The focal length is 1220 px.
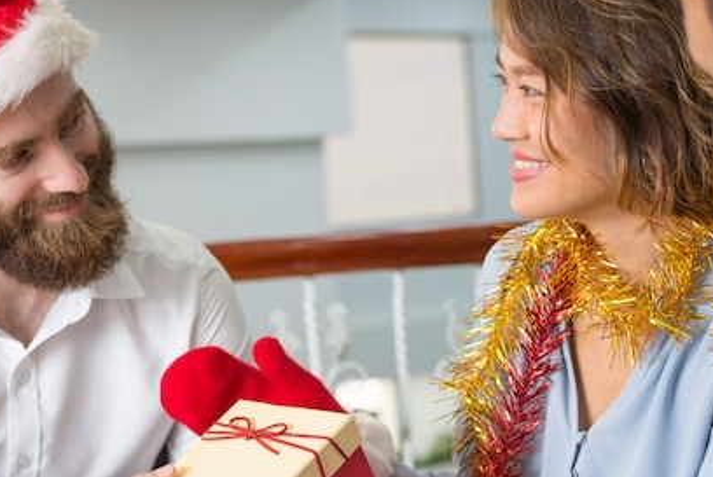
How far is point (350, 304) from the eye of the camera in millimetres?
8902

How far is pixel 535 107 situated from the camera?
132 centimetres

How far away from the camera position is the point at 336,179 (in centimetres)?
978

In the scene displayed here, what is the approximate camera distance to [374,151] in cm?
984

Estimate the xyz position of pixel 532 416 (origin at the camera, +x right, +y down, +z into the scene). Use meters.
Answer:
(0.20, 0.20, 1.36)

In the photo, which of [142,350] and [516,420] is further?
[142,350]

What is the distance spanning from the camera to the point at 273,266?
7.12 feet

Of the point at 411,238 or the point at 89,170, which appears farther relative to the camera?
the point at 411,238

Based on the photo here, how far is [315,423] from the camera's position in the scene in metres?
1.13

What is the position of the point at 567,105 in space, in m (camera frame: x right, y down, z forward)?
(0.22, -0.14, 1.29)

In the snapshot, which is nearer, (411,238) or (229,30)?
(411,238)

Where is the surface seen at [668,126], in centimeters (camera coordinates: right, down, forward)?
(33, -12, 130)

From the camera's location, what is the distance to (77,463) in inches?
63.4

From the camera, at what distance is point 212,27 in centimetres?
765

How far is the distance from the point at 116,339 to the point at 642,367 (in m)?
0.72

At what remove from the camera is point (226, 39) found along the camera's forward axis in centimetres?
775

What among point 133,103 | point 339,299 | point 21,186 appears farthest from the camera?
point 339,299

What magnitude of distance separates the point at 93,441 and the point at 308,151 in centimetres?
683

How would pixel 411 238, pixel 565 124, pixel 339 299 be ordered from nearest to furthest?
pixel 565 124
pixel 411 238
pixel 339 299

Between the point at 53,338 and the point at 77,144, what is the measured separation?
0.85 ft

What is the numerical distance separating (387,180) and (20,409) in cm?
831

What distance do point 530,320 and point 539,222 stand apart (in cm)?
16

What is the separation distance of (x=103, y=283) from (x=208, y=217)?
631 centimetres
